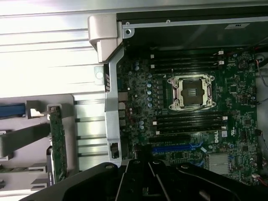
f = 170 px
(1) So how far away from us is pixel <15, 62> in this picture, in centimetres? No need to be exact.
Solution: 37
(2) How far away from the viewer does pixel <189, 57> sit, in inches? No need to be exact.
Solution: 14
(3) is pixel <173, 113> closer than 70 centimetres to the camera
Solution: Yes
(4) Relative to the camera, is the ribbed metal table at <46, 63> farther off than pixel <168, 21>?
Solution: Yes
